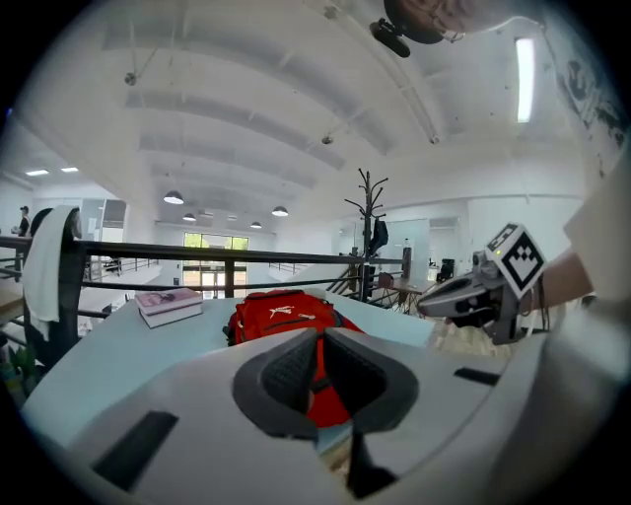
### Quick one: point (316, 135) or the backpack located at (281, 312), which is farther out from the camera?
point (316, 135)

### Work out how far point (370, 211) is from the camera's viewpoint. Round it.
~116 centimeters

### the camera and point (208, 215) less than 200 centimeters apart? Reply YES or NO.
NO

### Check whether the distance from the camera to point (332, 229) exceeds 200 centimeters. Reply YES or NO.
YES

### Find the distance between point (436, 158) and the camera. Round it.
~228 centimeters

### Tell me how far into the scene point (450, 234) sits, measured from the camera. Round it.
~415 centimeters

